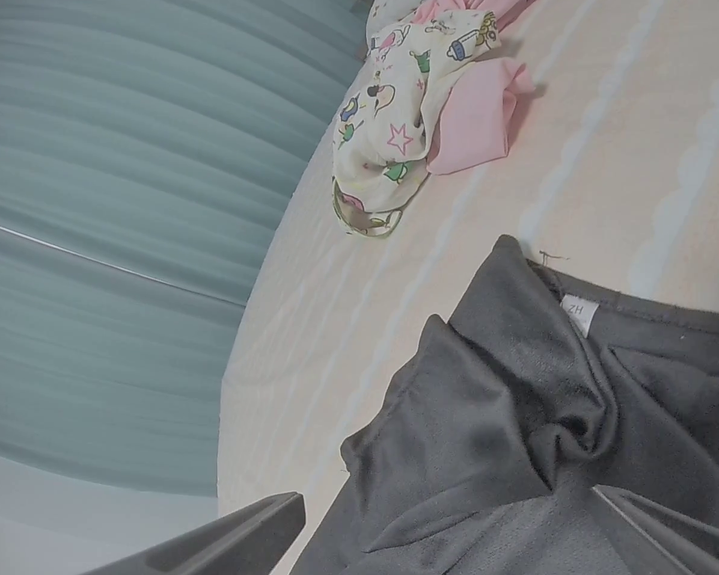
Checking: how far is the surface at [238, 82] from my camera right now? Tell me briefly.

Depth: 131.9 centimeters.

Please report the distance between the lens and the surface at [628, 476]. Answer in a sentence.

It's about 6.8 centimeters away.

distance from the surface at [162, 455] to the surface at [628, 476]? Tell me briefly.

Around 254.6 centimeters, point to point.

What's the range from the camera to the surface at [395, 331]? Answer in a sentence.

The camera is 25.7 centimeters from the surface at [395, 331].

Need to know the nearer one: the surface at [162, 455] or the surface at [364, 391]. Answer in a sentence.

It's the surface at [364, 391].

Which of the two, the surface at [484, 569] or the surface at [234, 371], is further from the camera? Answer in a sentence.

The surface at [234, 371] is farther.

